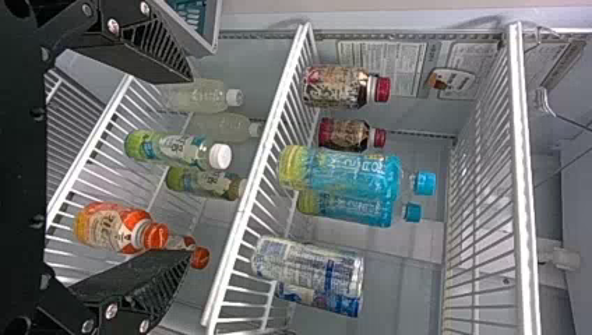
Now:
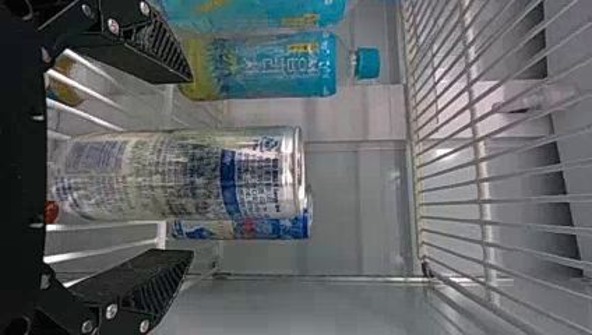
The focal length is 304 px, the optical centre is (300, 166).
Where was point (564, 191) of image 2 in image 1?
out of view
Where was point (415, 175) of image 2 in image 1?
[444, 293]
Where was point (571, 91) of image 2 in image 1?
[578, 259]
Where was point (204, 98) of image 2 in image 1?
[309, 213]
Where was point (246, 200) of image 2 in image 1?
[334, 284]
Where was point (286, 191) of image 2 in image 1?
[353, 285]
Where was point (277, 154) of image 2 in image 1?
[352, 267]
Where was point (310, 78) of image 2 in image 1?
[375, 217]
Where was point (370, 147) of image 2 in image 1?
[413, 263]
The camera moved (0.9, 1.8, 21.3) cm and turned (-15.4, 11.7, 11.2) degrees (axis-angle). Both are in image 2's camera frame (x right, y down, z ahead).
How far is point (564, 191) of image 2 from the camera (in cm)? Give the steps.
In image 1: out of view, so can't triangulate
Estimated depth ≈ 41.4 cm
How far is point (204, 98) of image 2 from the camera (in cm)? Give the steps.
In image 1: (309, 213)
Lens distortion: small
Corrected for the turn = (309, 213) rotated by (15.4, -11.7, -11.2) degrees = (248, 135)
Parallax in x = 248 − 204 = 44 px
Pixels from centre = 248 − 300 = -52 px
Depth = (focal length × move right − pixels from centre × move ahead) ÷ parallax = (304 × 0.9 − (-52) × 21.3) ÷ 44 = (273.6 − (-1107.6)) ÷ 44 = 1381.2 ÷ 44 = 31.4 cm
